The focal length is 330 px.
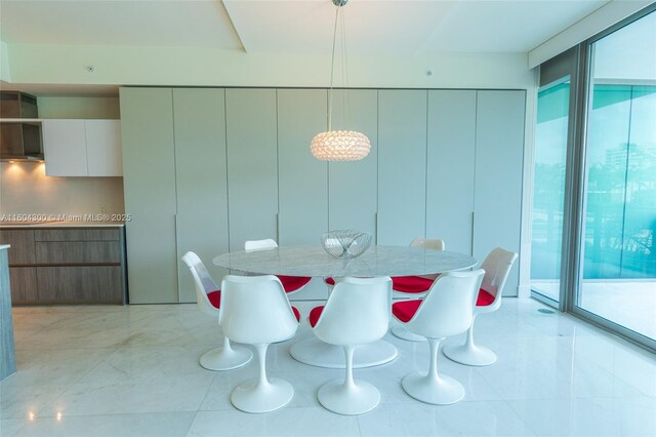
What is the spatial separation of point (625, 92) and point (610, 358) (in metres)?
2.23

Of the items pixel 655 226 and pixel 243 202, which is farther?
pixel 243 202

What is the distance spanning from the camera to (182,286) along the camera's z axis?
3730mm

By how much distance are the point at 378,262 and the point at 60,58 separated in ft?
12.9

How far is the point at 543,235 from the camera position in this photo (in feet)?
12.7

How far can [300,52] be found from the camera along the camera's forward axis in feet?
11.8

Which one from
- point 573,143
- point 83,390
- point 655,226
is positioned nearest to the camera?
point 83,390

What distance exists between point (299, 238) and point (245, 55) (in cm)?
208

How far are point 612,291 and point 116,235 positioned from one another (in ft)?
16.6

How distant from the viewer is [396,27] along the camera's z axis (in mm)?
3016

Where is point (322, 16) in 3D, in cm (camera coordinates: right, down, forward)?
(-5, -172, 283)

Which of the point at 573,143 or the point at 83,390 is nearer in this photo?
the point at 83,390

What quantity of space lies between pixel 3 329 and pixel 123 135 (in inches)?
83.2

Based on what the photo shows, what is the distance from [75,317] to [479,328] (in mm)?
3960

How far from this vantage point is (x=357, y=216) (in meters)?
3.79

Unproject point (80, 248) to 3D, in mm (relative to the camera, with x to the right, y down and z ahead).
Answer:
(-2686, 328, 3588)

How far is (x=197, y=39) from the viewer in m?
3.36

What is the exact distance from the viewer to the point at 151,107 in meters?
3.56

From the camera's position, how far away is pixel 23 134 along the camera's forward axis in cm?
366

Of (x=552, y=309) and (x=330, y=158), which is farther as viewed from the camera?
(x=552, y=309)

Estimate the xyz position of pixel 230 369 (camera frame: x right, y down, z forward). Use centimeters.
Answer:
(-69, 107, 234)

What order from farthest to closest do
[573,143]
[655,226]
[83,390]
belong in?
[573,143] → [655,226] → [83,390]

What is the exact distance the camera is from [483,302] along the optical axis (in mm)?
2359
